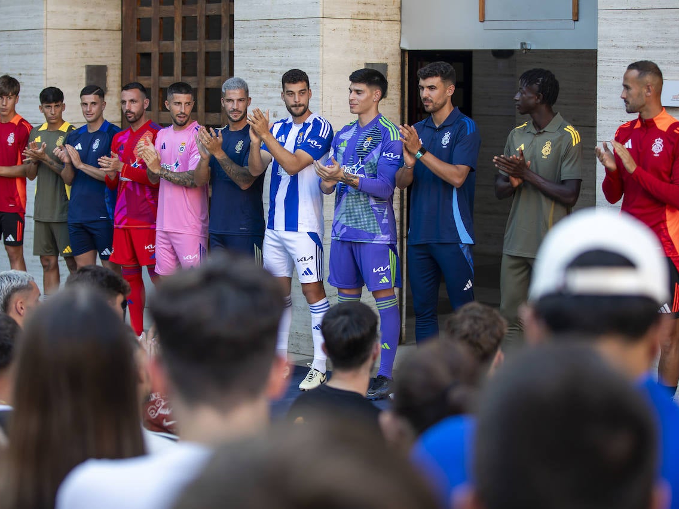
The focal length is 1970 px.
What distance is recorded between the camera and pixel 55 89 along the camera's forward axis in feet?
53.3

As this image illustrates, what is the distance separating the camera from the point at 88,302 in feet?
12.9

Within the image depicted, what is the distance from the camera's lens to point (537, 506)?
2475 millimetres

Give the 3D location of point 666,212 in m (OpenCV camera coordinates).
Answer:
(1.80, -0.23, 10.85)

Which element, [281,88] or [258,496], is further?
[281,88]

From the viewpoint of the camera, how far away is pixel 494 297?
19.3 meters

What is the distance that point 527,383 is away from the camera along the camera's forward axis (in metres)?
2.53

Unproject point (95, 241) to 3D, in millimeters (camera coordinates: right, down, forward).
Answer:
(-1963, -108, 15846)

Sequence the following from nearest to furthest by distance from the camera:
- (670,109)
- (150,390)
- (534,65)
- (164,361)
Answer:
(164,361)
(150,390)
(670,109)
(534,65)

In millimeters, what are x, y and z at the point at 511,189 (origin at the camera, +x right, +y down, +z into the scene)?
(1045, -394, 12008)

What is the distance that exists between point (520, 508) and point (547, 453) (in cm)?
8

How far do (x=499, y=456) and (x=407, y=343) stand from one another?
13333 mm

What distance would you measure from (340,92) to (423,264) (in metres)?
2.47

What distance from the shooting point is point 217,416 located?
11.5ft

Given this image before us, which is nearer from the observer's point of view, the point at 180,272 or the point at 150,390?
the point at 180,272

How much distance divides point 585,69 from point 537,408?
19.7 m

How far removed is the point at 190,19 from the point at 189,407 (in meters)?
14.3

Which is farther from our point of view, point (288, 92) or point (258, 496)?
point (288, 92)

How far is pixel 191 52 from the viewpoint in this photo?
688 inches

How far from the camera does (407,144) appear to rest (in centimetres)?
1207

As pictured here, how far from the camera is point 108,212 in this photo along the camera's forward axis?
15.7 metres

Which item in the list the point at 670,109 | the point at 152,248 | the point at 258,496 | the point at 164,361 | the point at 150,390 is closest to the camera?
the point at 258,496

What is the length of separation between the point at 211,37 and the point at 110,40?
1.78 metres
